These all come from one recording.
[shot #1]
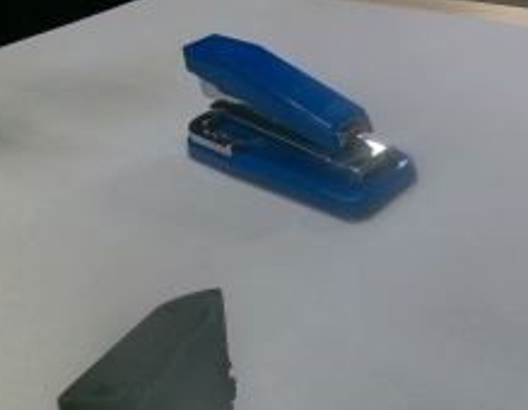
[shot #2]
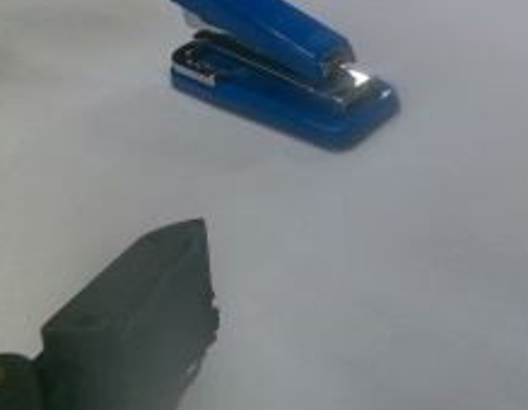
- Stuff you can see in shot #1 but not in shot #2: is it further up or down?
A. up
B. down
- A
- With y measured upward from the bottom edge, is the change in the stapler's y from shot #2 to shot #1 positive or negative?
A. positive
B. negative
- B
